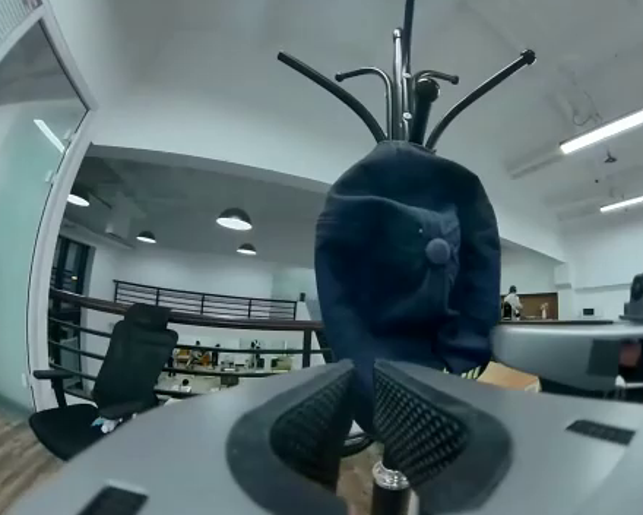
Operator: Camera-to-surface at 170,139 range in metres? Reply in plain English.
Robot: Relative to the camera, the surface at 170,139 sits at a depth of 1.50 meters.
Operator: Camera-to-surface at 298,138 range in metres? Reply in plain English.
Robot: Relative to the camera, the surface at 298,138 sits at a depth of 1.86 meters.
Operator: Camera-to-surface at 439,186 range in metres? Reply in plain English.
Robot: Relative to the camera, the surface at 439,186 sits at a depth of 0.14 meters.
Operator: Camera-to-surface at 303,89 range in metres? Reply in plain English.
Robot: Relative to the camera, the surface at 303,89 sits at a depth of 1.87 meters.
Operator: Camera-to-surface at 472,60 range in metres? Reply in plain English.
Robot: Relative to the camera, the surface at 472,60 sits at a depth of 1.44 meters.
